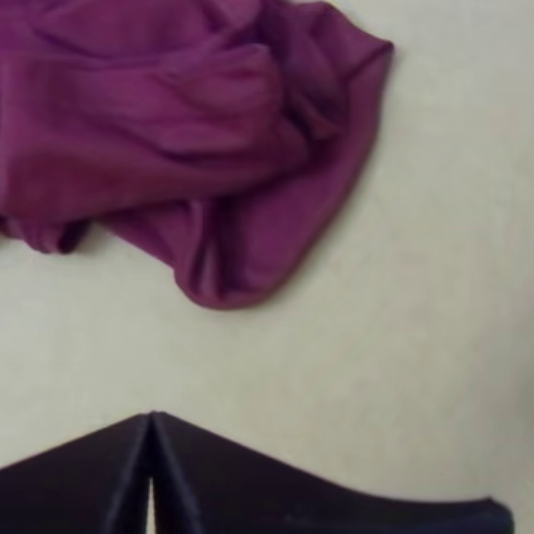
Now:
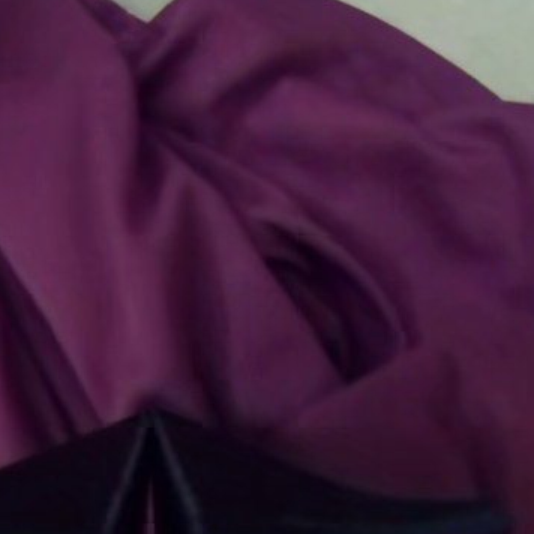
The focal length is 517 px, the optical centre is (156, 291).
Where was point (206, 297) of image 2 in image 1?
[104, 26]
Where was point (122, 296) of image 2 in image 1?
[66, 38]
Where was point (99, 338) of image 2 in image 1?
[60, 57]
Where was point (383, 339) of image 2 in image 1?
[191, 17]
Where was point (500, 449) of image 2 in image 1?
[270, 29]
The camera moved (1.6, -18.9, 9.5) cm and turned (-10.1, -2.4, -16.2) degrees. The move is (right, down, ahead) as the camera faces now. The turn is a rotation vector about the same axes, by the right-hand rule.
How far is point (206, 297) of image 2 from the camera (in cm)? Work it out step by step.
Same point in image 1: (104, 26)
Lens distortion: too large to triangulate
Depth ≈ 13.0 cm
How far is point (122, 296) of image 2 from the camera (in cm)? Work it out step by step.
Same point in image 1: (66, 38)
Lens distortion: too large to triangulate
Depth ≈ 13.3 cm
